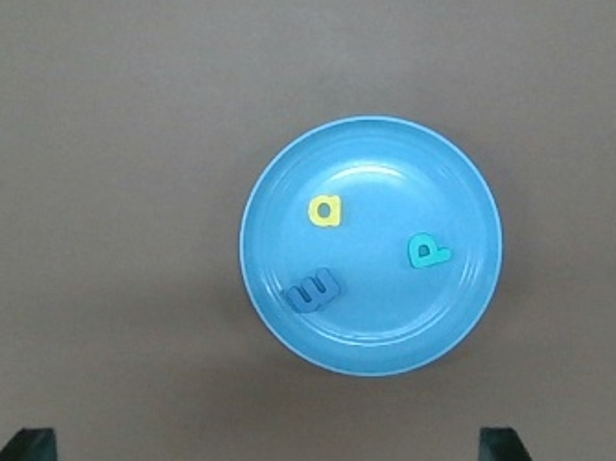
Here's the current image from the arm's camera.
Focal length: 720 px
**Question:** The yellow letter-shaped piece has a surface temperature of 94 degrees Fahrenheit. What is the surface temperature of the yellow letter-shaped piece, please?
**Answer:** 94 degrees Fahrenheit.

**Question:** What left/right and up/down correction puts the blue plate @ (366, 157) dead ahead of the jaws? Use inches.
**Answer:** right: 2, up: 2

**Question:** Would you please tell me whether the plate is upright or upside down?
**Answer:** The plate is upright, with its inner side facing up.

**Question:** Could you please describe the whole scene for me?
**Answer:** A round blue plate rests on a plain grey-brown surface, seen from above. Three letter-shaped pieces lie on it: one yellow, one teal and one darker blue. Two dark gripper fingertips show at the bottom corners of the photo.

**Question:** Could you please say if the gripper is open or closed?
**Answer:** It is open.

